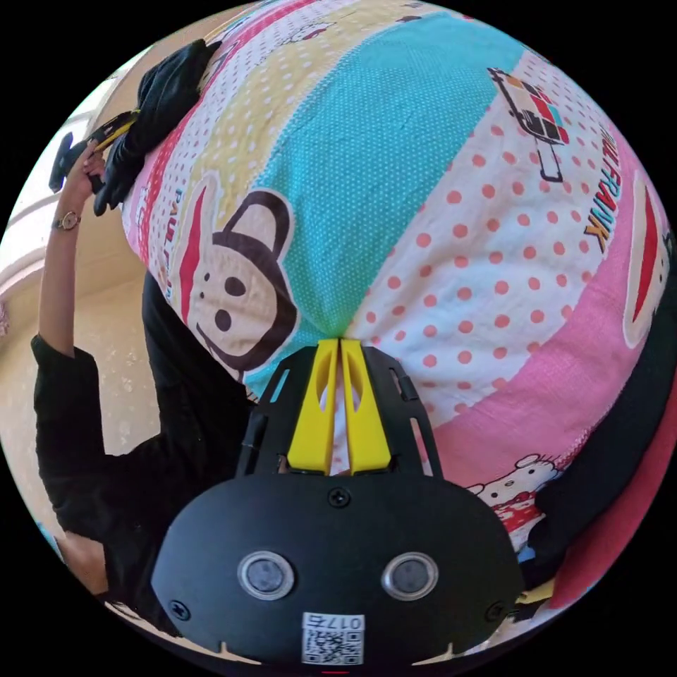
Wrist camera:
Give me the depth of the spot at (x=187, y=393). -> about 36.2 centimetres
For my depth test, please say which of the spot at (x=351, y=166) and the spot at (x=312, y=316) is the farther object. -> the spot at (x=312, y=316)
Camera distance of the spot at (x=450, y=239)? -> about 8.9 centimetres
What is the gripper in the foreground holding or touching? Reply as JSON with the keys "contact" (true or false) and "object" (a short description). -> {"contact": true, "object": "colorful patterned fabric"}
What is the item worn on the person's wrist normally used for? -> It is a watch, which is normally used for telling the time.
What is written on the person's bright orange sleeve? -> The person's sleeve is black, not bright orange, and no writing is visible on it.
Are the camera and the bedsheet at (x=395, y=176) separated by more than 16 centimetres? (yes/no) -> no
